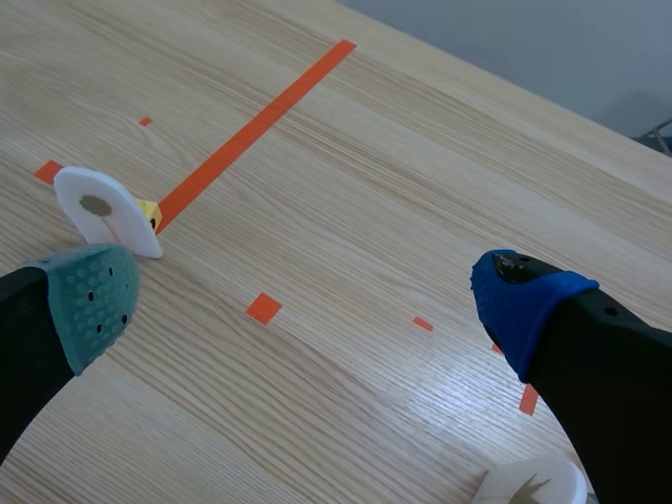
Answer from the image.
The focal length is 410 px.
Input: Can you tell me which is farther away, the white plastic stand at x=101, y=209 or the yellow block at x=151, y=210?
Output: the yellow block
